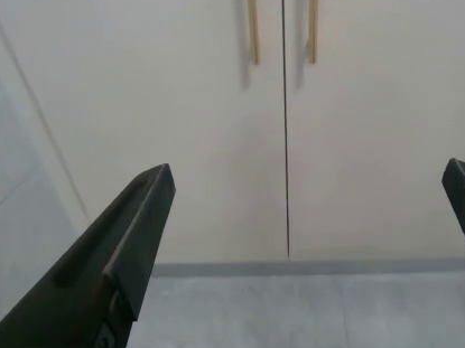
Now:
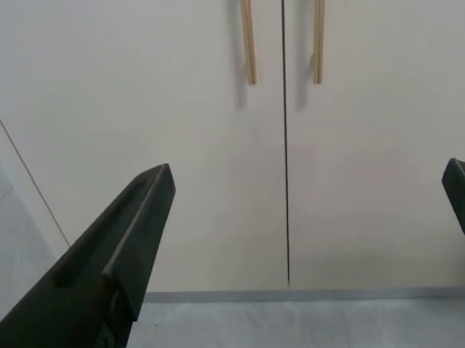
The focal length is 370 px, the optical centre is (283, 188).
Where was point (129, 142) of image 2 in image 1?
[146, 118]
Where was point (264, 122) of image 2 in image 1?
[267, 99]
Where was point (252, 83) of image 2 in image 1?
[256, 63]
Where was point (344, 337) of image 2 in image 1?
[340, 307]
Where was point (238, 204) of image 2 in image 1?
[242, 176]
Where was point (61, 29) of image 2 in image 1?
[91, 16]
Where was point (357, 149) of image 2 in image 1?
[349, 124]
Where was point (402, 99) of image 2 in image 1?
[388, 78]
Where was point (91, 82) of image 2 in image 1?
[115, 63]
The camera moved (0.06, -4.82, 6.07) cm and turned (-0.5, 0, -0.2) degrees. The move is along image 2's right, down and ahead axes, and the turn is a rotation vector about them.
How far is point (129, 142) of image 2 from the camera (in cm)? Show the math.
Match in image 1: (146, 118)
Lens distortion: small
Corrected for the turn = (146, 118) rotated by (0.5, 0, 0.2) degrees = (146, 114)
Disparity in y = 114 - 142 = -28 px
Pixels from centre = 114 - 188 = -74 px
Depth = (focal length * move down - pixels from centre * move ahead) / disparity = (370 * (-4.82) - (-74) * 6.07) / (-28) = (-1783.4 - (-449.18)) / (-28) = -1334.22 / (-28) = 47.7 cm
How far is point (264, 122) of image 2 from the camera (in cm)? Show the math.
Match in image 1: (267, 99)
Lens distortion: small
Corrected for the turn = (267, 99) rotated by (0.5, 0, 0.2) degrees = (267, 96)
Disparity in y = 96 - 122 = -26 px
Pixels from centre = 96 - 188 = -92 px
Depth = (focal length * move down - pixels from centre * move ahead) / disparity = (370 * (-4.82) - (-92) * 6.07) / (-26) = (-1783.4 - (-558.44)) / (-26) = -1224.96 / (-26) = 47.1 cm
